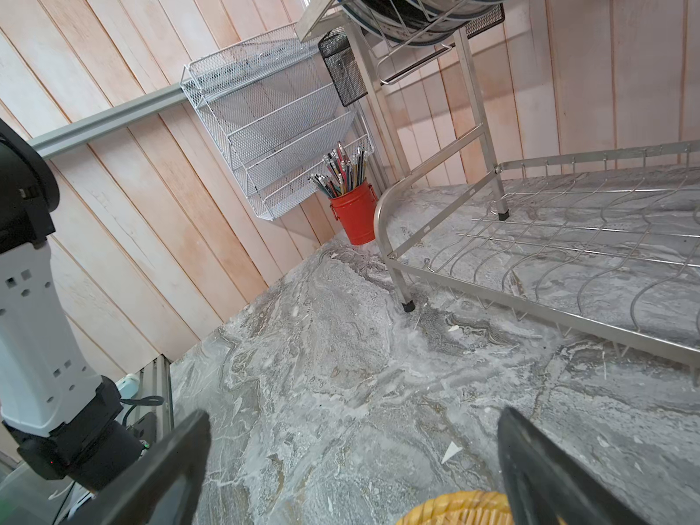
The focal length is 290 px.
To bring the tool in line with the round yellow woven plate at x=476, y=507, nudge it right.
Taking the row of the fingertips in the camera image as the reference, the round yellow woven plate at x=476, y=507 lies below it.
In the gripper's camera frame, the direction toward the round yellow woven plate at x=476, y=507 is down.
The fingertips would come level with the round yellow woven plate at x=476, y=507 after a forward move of 40 mm.
